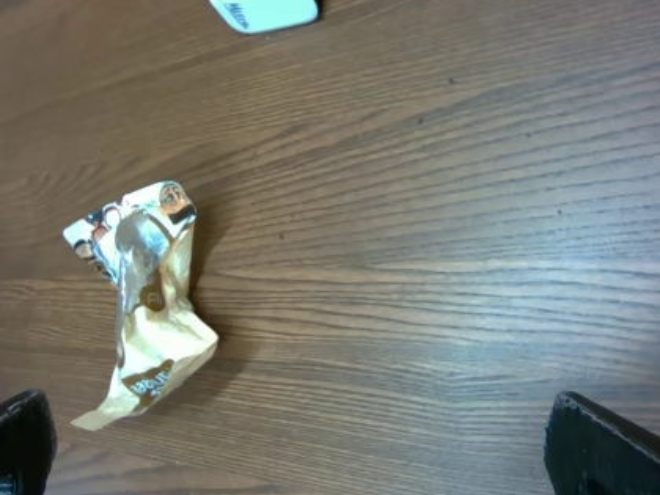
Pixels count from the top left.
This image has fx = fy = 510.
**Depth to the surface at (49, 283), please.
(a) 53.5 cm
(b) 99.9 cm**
a

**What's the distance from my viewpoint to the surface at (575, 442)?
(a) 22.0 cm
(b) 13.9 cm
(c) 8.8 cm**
c

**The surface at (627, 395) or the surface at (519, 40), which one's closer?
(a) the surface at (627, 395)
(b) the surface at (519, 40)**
a

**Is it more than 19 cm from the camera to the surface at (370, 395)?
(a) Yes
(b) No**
a

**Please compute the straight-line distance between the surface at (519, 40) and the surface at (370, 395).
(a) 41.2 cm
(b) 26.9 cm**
b

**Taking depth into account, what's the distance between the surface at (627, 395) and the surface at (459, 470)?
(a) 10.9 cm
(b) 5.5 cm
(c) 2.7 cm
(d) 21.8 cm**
a

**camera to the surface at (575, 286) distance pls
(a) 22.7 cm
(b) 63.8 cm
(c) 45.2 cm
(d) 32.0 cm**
d

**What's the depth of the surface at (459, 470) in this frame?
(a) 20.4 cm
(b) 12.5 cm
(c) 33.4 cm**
c

